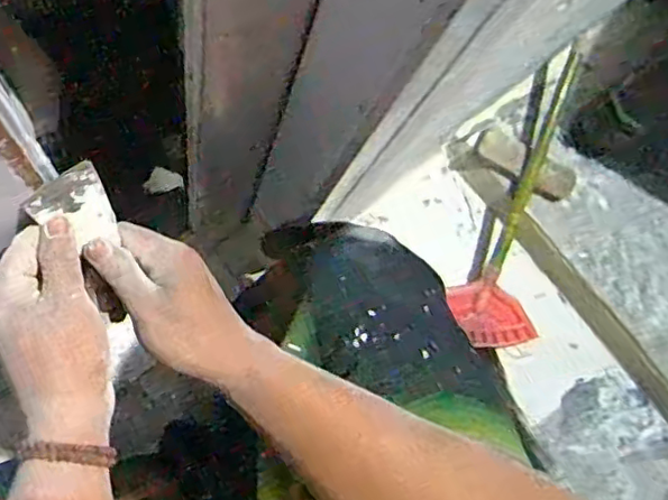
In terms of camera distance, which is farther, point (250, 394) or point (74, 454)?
point (250, 394)

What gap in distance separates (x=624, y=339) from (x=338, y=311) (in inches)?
29.02

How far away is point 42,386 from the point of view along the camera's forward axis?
0.34 m

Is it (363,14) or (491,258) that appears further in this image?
(491,258)

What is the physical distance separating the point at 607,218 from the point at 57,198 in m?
0.92

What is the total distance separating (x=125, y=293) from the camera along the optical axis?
40.0 centimetres

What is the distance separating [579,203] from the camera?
1.09 metres

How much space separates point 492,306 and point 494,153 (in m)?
0.23

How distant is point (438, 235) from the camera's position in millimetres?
1120

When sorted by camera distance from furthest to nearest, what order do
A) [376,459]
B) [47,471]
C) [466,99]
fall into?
1. [466,99]
2. [376,459]
3. [47,471]

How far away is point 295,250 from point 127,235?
0.15 meters

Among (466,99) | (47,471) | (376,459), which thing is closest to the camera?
(47,471)

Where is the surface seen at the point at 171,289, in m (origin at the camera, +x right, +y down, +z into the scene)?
(-0.104, 0.026, 0.414)

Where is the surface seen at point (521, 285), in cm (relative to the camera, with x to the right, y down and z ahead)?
(28.7, 5.6, 114.8)

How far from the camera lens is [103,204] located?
39.6 cm

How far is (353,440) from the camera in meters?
0.40

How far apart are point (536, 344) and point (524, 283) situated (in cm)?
11.6

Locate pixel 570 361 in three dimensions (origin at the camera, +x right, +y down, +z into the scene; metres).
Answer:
(0.341, 0.166, 1.089)

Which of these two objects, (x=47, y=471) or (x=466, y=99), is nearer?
(x=47, y=471)

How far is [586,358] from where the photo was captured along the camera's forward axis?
43.93 inches

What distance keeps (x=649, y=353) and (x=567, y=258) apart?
0.577ft

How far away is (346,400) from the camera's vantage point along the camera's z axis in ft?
1.33

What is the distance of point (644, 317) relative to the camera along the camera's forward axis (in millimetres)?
1084
